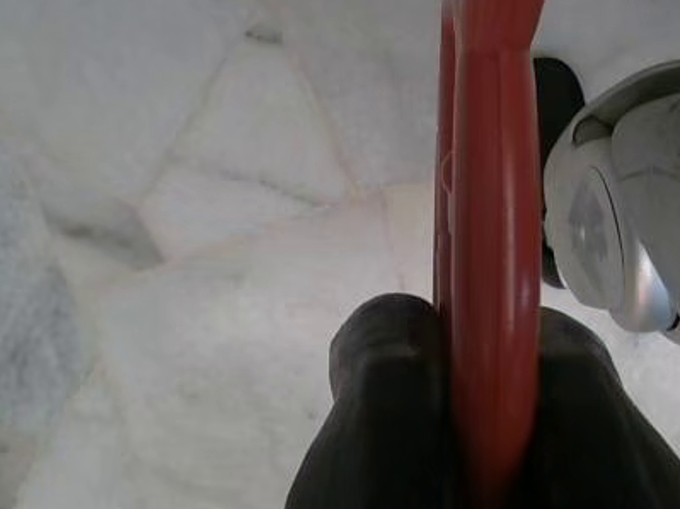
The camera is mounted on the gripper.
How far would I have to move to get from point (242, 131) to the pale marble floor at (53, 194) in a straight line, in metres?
About 0.202 metres apart.
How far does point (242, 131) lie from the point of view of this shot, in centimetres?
Its depth is about 64.0 centimetres.
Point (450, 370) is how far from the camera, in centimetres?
It's 6.6 centimetres away.
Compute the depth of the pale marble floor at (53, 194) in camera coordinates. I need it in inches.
About 27.3 inches from the camera.
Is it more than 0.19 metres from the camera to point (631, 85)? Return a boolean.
True
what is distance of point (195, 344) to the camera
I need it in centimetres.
Estimated at 71.2 centimetres.
